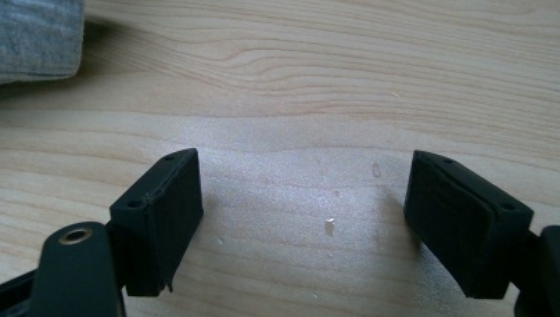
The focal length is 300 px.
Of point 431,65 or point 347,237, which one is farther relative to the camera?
point 431,65

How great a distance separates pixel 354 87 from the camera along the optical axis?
131 millimetres

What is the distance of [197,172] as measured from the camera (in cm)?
8.5

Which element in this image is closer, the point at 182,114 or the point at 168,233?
the point at 168,233

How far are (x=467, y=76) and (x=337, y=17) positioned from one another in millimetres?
68

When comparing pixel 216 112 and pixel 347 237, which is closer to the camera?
pixel 347 237

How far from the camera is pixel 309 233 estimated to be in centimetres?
10.0

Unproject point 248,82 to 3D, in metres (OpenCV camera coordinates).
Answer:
(-0.014, -0.033, 0.131)

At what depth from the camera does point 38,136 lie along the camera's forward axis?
4.60 inches

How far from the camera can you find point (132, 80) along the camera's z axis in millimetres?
131

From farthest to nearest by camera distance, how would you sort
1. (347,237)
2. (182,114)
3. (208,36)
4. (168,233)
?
(208,36), (182,114), (347,237), (168,233)

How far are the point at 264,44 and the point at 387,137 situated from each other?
0.07 meters

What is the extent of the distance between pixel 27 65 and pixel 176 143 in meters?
0.06

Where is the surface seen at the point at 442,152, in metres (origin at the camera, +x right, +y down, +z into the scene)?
(0.063, -0.002, 0.116)

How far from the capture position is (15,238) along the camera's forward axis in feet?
0.32

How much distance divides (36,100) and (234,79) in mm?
83

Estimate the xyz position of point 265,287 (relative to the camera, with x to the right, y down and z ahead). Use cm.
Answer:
(-0.4, 4.0, 9.2)

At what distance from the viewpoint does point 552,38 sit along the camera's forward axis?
14.7 cm

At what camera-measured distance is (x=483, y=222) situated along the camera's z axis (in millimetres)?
62

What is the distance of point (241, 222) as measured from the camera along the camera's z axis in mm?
102

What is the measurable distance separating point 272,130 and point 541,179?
0.335 ft

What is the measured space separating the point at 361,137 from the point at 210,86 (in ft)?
0.22

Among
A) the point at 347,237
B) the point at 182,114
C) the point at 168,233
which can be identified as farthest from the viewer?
the point at 182,114
